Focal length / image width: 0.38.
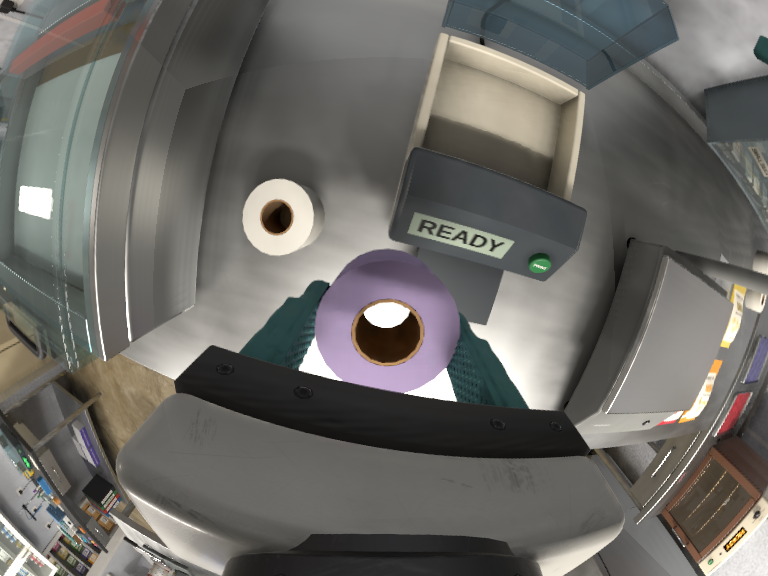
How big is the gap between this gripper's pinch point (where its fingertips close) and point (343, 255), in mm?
181

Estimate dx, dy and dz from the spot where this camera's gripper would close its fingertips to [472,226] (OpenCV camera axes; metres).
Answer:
(0.071, -0.066, 0.044)

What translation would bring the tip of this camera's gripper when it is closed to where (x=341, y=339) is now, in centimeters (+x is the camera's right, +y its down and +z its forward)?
(-2.3, 1.1, -3.5)

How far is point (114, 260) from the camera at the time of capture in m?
0.181

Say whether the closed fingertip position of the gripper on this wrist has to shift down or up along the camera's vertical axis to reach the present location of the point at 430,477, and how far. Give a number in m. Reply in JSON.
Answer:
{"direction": "down", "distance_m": 0.020}

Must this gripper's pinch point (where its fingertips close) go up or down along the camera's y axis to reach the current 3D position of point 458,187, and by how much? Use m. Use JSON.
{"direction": "up", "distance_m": 0.093}

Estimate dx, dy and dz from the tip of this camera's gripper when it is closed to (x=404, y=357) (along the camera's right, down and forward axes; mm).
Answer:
(10, 21, -31)

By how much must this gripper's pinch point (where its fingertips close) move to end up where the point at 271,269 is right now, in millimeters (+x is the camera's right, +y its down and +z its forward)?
(-144, -40, 168)

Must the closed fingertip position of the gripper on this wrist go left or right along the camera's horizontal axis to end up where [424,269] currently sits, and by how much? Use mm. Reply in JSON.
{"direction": "right", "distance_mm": 19}

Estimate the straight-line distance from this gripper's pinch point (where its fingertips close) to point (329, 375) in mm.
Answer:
243

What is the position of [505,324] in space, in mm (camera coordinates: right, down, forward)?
(165, 50, 374)

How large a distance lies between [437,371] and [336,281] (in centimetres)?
7.3

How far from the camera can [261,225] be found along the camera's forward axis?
28.3 cm

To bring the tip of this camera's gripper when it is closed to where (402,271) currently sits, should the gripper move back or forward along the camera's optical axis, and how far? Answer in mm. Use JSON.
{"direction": "back", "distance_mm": 44}

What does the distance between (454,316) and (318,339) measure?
0.071 meters

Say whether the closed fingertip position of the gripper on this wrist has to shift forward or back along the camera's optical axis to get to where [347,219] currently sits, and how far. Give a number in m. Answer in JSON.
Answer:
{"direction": "forward", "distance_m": 0.154}

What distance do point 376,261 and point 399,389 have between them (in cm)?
7.2

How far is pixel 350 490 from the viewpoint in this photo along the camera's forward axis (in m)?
0.042

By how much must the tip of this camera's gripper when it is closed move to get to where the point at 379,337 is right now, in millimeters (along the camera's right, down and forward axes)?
(-4, 15, 0)

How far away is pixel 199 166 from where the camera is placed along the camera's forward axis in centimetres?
27.8
